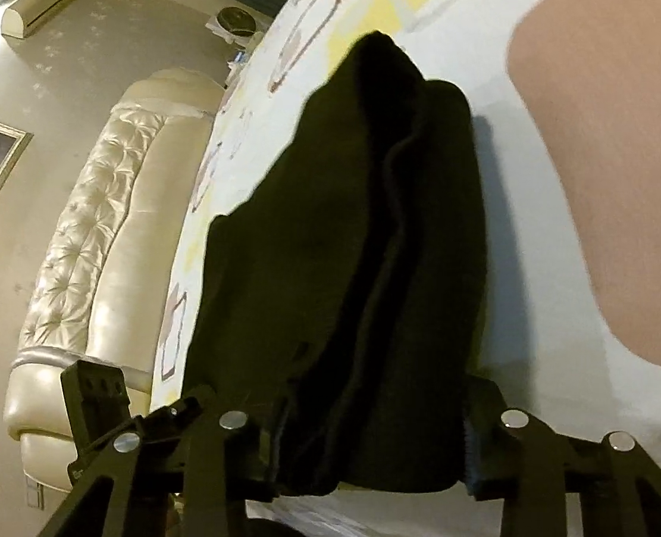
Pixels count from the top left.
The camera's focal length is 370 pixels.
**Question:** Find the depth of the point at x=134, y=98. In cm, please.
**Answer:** 153.6 centimetres or so.

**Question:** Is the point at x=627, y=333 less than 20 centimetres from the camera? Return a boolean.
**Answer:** True

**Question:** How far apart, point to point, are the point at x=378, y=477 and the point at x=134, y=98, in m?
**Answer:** Roughly 1.997 metres.

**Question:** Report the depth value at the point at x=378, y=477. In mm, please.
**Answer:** It's about 95 millimetres away.

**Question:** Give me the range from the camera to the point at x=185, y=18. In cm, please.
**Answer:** Around 230.4 centimetres.

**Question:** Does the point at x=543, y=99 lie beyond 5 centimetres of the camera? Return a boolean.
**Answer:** True

